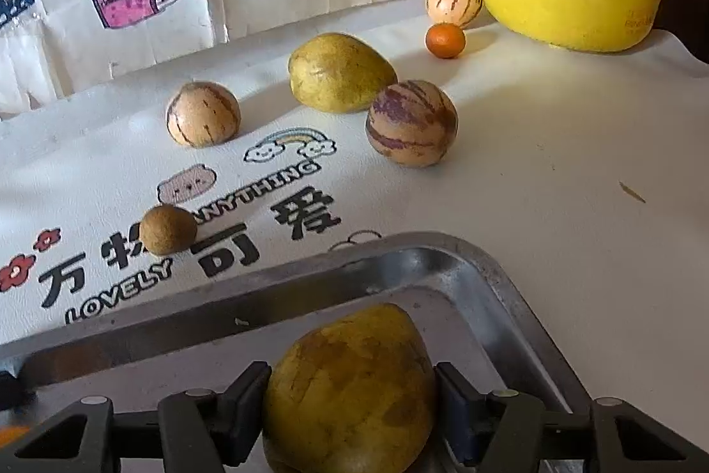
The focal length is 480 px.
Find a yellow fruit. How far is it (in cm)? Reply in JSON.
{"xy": [351, 393], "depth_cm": 10.9}
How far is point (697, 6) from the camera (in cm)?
43.9
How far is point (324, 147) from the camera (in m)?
0.295
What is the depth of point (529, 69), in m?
0.344
